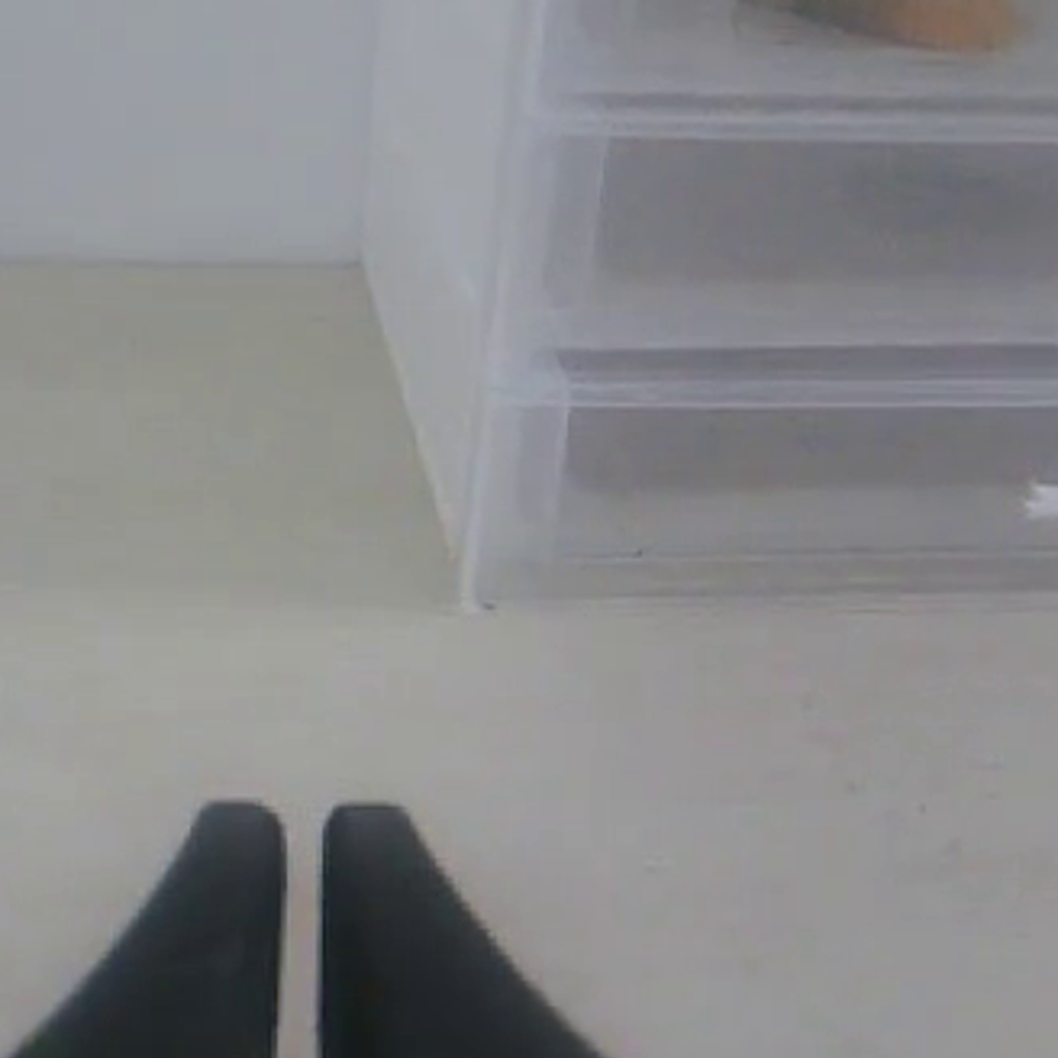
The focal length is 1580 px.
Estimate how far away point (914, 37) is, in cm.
40.8
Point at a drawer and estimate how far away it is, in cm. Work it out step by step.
Position in the image: (678, 240)
Endpoints: (949, 147), (950, 338)
Size in pixels = √((950 − 949)² + (338 − 147)²) = 191 px
Real size ≈ 5.5 cm
Depth = focal length × real size / size in pixels = 1580 × 5.5 / 191 = 45.5 cm
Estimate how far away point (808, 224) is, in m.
0.436
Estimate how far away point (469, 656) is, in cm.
45.9
